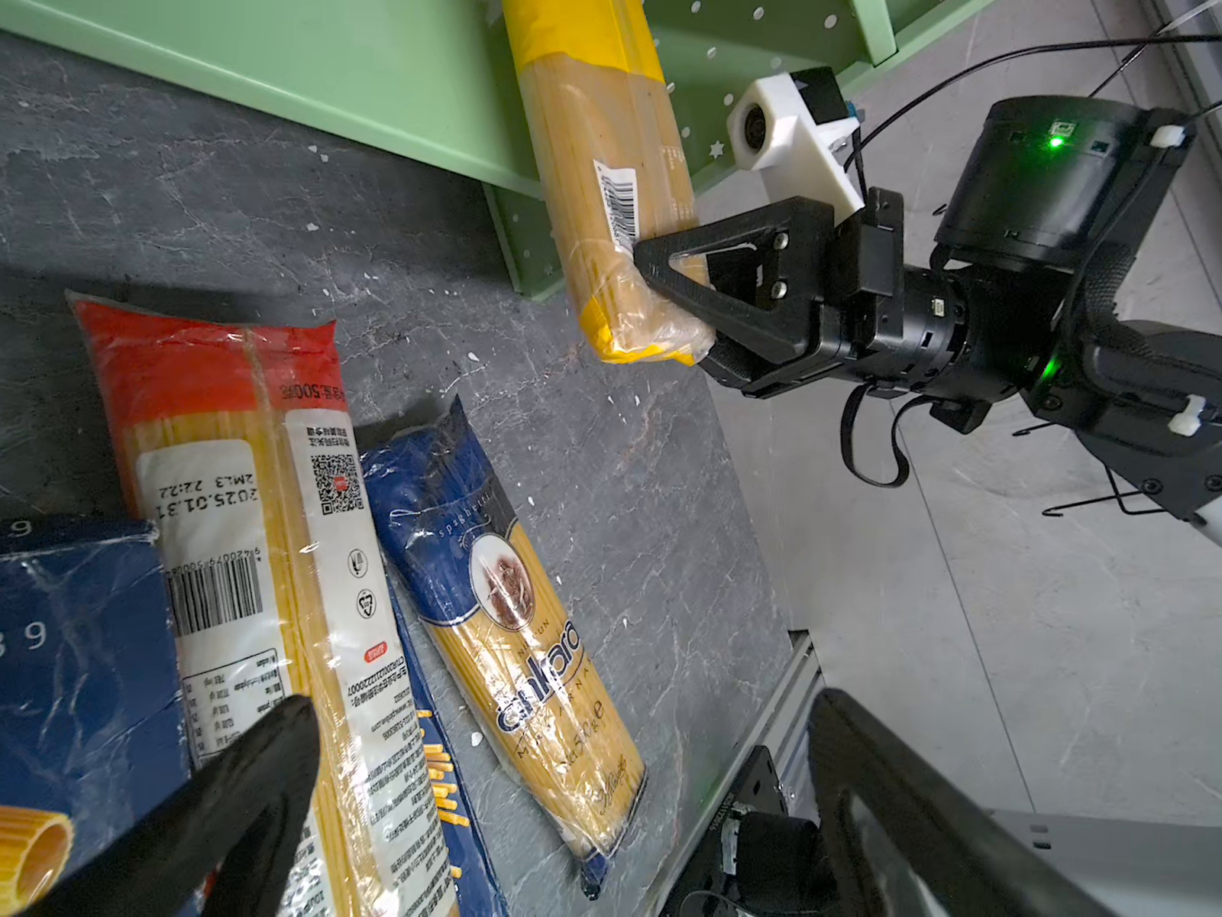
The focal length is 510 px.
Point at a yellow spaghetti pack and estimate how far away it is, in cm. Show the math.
Location: (453, 536)
Edge pixels: (401, 434), (617, 846)
Span in the image = sqrt((617 - 401)^2 + (846 - 434)^2) = 465 px
True span ≈ 26.0 cm
Distance from the camera = focal length * true span / span in the image = 510 * 26.0 / 465 = 28.5 cm
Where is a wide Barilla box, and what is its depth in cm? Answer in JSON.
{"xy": [10, 733], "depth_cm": 12.8}
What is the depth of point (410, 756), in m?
0.202
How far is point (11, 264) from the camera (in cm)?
19.8
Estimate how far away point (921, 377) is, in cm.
24.0
